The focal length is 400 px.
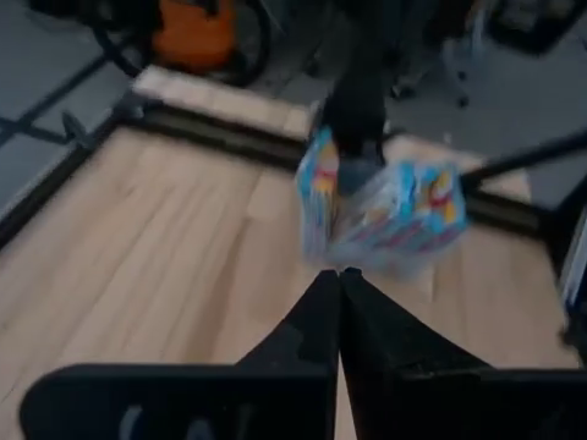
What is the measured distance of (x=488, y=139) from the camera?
2294mm

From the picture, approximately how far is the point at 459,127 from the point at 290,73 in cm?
105.4

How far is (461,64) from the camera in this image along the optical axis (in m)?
2.888

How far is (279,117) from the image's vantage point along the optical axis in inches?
28.82

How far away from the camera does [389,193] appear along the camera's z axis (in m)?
0.478

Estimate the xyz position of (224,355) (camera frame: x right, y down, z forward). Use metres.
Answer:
(-0.073, 0.145, 0.424)

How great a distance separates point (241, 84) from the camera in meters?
2.194

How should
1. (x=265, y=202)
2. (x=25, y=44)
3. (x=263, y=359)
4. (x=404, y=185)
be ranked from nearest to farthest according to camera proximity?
1. (x=263, y=359)
2. (x=404, y=185)
3. (x=265, y=202)
4. (x=25, y=44)

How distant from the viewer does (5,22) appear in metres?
2.341

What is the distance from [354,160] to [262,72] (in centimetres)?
193.8

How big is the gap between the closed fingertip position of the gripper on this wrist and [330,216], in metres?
0.377

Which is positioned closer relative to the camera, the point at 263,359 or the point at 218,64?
the point at 263,359

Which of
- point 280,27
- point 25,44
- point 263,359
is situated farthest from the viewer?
point 280,27

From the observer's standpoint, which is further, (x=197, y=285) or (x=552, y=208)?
(x=552, y=208)

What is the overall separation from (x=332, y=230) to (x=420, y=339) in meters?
0.434

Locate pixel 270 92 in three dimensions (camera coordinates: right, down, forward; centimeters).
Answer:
(-12.2, -70.3, 218.9)

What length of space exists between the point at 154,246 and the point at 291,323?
0.461 m

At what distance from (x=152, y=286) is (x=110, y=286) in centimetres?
4.5

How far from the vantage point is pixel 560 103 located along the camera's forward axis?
274.2cm

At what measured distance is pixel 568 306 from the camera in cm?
55.5

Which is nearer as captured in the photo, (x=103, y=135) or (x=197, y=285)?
(x=197, y=285)

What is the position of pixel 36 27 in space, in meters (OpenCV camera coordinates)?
(-1.502, -1.125, 2.354)

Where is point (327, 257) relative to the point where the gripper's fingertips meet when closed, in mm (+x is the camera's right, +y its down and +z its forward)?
(31, 29, 416)

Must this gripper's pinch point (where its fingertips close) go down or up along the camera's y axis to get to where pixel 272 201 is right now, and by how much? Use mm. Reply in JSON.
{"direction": "up", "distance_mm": 48}

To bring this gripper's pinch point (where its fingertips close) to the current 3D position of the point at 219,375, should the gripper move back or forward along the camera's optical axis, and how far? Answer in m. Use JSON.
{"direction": "back", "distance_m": 0.073}

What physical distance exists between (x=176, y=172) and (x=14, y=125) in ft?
5.432

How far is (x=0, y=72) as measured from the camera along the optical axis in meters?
2.030
